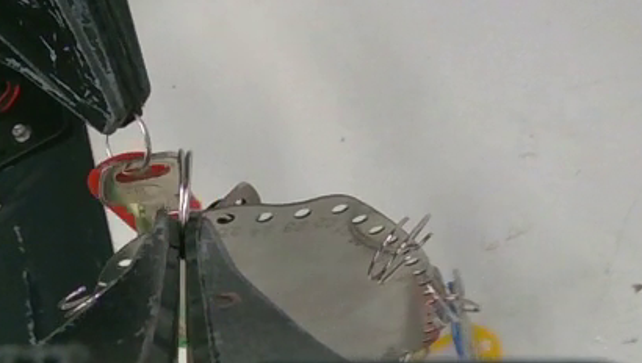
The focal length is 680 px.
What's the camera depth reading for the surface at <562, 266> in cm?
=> 33.1 cm
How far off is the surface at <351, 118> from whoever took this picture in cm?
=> 39.7 cm
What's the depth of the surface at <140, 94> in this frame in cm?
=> 15.8 cm
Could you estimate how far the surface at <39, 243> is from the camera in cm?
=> 41.3 cm
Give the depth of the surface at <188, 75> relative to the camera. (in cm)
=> 44.5 cm
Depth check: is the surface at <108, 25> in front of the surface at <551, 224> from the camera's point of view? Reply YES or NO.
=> YES
